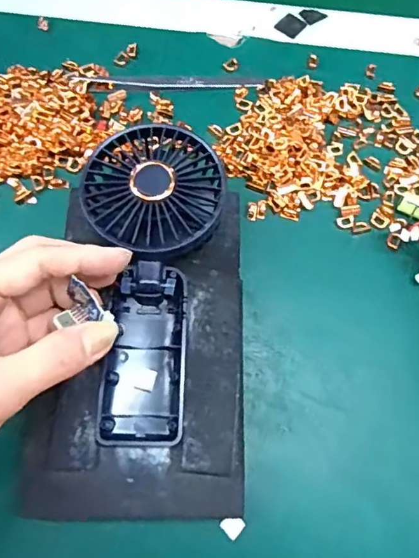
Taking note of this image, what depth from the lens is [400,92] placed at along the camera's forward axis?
383 mm

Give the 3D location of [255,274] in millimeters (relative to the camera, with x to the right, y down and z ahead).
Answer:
(31, -4, 339)

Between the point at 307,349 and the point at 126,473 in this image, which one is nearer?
the point at 126,473

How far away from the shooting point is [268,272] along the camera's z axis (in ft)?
1.122

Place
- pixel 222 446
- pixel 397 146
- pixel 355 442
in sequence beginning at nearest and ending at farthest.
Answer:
pixel 222 446
pixel 355 442
pixel 397 146

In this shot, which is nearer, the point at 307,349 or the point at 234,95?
the point at 307,349

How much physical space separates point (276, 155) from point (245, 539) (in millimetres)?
239

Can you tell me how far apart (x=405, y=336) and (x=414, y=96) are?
0.192m

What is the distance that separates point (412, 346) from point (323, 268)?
74mm

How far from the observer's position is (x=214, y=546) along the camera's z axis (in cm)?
30.1

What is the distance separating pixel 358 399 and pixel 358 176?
152 mm

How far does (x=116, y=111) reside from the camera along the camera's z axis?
14.52 inches

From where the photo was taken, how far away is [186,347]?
0.292 m

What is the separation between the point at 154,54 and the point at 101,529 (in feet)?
1.087

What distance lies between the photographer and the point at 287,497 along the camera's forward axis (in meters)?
0.312

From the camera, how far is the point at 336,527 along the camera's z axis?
1.008 ft

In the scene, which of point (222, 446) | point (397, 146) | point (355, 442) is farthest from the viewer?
point (397, 146)

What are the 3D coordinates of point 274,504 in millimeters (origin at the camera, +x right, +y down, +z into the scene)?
(38, 126, 310)

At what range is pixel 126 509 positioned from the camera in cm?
28.7

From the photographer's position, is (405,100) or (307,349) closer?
(307,349)

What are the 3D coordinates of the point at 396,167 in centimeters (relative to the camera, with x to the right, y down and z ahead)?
(13.8, -8.3, 36.1)

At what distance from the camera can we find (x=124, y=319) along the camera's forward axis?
30.4 cm

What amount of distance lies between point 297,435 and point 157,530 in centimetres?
9.3
